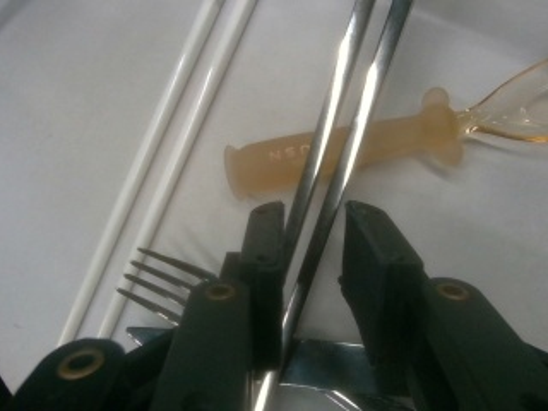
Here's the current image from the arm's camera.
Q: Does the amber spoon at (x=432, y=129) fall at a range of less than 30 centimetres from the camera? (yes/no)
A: Yes.
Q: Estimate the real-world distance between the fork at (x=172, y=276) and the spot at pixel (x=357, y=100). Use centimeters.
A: 9.9 centimetres.
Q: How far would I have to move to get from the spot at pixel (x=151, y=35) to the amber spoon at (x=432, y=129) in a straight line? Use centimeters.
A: 14.6 centimetres.
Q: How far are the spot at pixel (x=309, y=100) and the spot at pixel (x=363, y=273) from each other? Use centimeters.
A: 8.9 centimetres.
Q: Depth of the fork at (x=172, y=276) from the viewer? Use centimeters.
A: 14.6 centimetres.
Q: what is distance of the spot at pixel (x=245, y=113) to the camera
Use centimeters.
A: 15.7 centimetres.
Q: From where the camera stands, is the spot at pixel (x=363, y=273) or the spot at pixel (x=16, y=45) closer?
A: The spot at pixel (x=363, y=273).
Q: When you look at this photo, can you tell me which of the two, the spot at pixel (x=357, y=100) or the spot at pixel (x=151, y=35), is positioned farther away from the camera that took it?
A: The spot at pixel (x=151, y=35).
